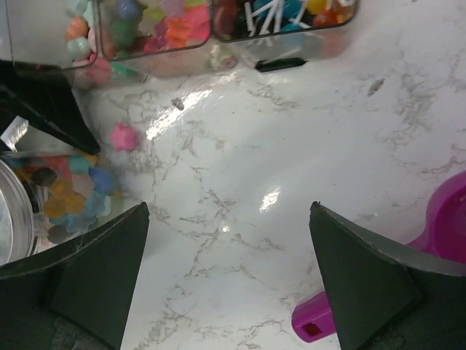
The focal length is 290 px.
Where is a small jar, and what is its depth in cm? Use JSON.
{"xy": [70, 191], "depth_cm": 22.9}
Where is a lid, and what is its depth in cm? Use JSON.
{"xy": [15, 202], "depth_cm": 19.2}
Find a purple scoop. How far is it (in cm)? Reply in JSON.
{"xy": [442, 240], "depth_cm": 16.0}
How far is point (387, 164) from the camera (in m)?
0.199
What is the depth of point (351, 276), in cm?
10.0
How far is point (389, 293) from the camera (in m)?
0.076
